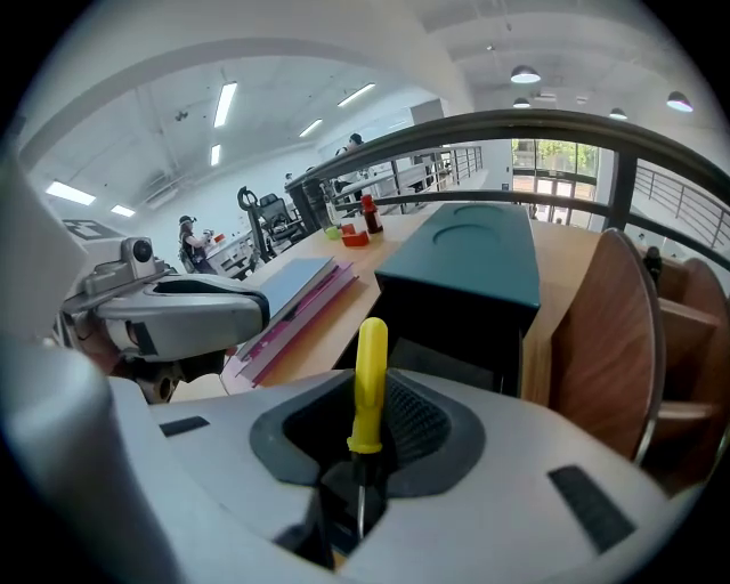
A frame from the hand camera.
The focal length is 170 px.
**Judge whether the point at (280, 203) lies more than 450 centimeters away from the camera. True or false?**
false

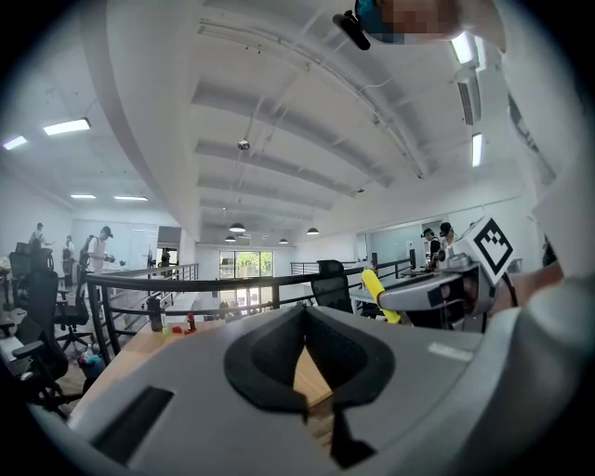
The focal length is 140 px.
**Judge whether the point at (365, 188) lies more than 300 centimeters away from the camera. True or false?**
true

